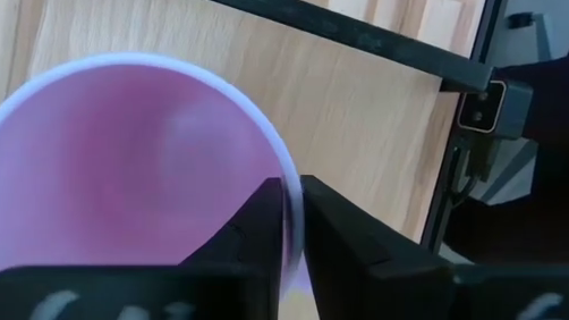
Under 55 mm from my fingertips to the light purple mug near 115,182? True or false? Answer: false
